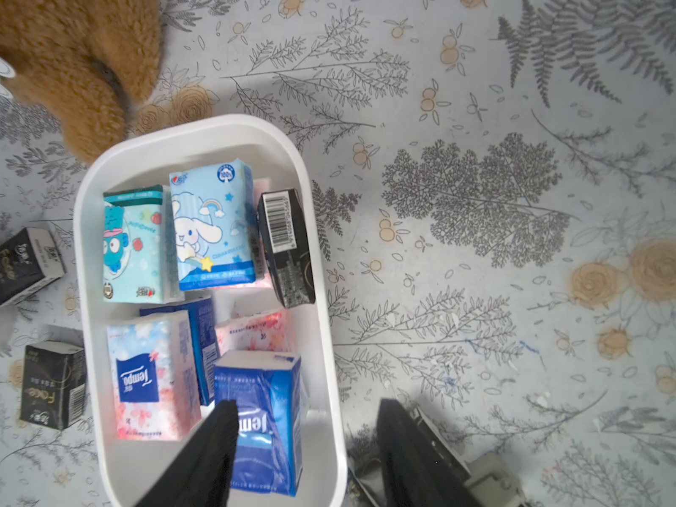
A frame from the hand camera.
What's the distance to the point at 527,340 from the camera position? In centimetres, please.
21.8 cm
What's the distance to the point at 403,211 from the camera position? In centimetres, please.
22.4 cm
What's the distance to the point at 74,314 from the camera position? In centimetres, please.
24.3 cm
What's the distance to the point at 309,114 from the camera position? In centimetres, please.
22.9 cm
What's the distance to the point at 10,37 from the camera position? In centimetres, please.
15.2 cm
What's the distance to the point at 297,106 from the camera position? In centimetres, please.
22.9 cm
